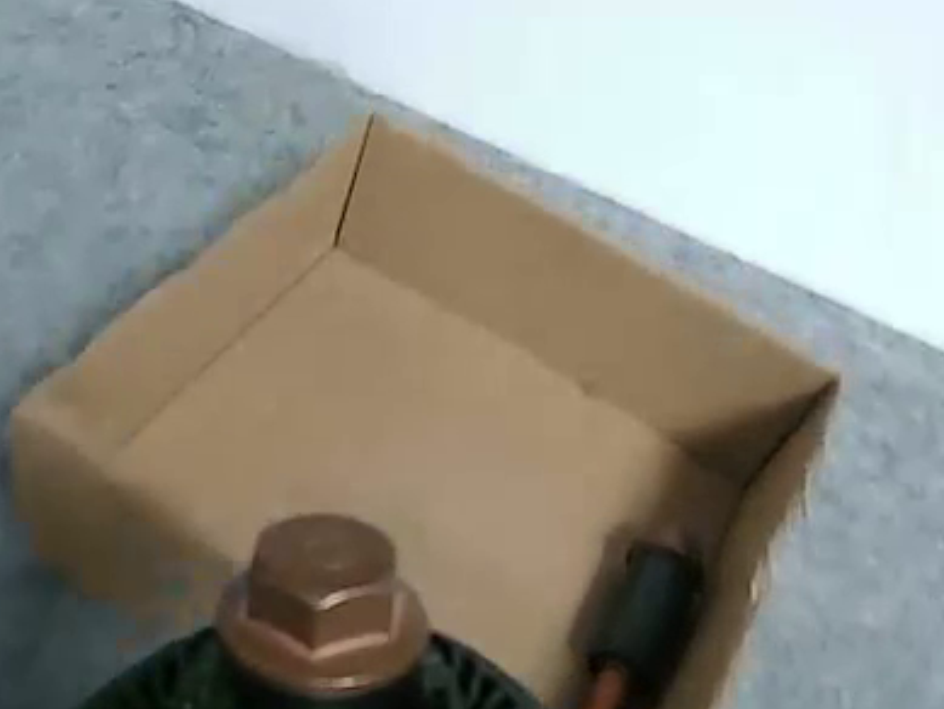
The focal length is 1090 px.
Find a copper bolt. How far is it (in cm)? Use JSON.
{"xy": [319, 615], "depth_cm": 10.4}
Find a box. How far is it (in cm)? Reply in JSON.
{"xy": [406, 348], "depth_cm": 33.0}
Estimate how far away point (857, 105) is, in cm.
35.1
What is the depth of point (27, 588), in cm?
25.6
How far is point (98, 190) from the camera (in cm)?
35.0
